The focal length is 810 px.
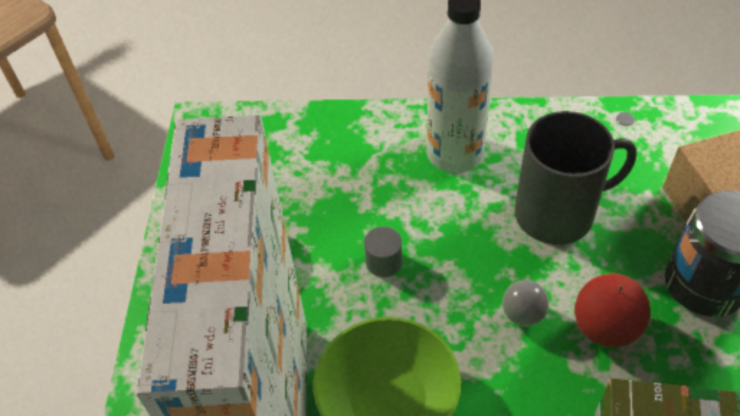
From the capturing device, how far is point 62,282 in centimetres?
190.3

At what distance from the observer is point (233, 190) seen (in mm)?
496

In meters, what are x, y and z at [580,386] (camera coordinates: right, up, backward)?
(0.188, -0.159, -0.705)

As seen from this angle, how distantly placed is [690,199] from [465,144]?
23.0 centimetres

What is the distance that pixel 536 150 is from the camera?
0.796 metres

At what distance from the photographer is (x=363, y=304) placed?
0.768m

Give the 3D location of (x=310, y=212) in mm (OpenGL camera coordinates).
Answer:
(-62, -5, -840)

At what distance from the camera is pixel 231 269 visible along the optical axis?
1.510 feet

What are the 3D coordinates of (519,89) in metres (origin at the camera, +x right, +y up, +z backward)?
(0.413, 0.327, -2.233)

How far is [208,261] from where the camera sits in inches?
18.29

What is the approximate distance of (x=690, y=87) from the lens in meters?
2.212

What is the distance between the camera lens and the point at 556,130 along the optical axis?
2.572ft

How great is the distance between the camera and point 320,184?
86.3 centimetres
